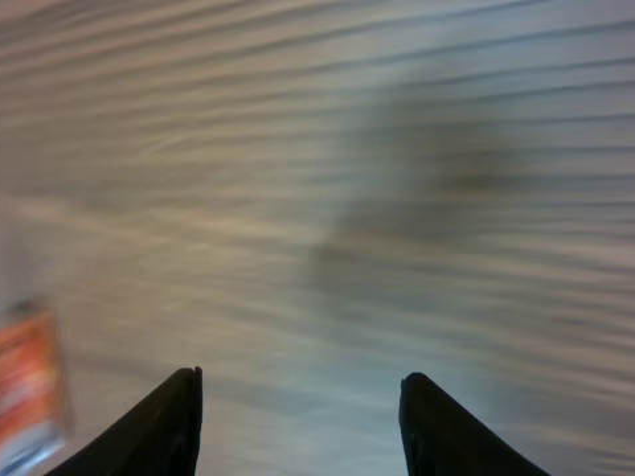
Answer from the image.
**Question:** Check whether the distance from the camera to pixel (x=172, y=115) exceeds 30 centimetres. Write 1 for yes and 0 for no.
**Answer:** 0

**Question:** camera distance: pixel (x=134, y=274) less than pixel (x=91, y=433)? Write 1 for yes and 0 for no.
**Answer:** 1

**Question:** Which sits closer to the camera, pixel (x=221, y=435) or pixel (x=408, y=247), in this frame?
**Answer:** Pixel (x=408, y=247).

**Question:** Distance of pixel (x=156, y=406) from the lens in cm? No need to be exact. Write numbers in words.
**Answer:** Seven centimetres.

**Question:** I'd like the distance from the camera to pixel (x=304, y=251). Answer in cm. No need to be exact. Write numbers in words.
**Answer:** Sixteen centimetres.

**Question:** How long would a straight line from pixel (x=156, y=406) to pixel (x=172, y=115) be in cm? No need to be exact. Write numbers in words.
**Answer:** Twelve centimetres.

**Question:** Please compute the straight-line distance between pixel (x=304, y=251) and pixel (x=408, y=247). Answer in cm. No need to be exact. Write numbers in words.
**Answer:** Four centimetres.

